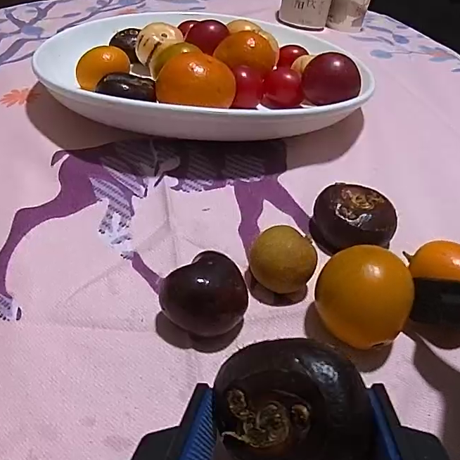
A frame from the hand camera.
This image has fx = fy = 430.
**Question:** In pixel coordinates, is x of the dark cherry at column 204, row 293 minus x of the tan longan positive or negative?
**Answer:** Negative

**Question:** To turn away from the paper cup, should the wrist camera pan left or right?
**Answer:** Left

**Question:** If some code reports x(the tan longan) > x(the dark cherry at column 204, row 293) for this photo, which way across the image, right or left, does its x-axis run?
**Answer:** Right

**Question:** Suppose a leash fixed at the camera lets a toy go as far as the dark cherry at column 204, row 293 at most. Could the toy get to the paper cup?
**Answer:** No

